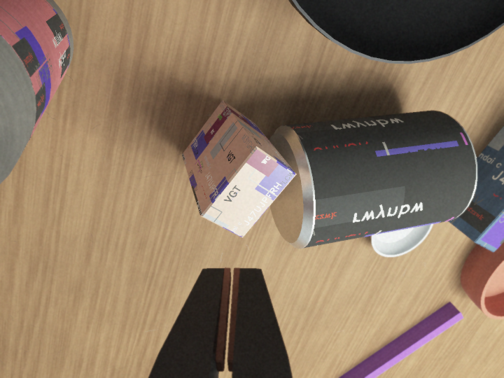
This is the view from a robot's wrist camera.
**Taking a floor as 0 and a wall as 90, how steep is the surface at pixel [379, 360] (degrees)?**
90 deg.

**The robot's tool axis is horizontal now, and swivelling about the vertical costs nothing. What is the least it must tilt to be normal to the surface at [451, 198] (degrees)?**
89 deg.

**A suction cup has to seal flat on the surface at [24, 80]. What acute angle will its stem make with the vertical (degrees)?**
90 deg.

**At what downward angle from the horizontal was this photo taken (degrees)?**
56 deg.

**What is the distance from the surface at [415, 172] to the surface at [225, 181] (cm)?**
11 cm.

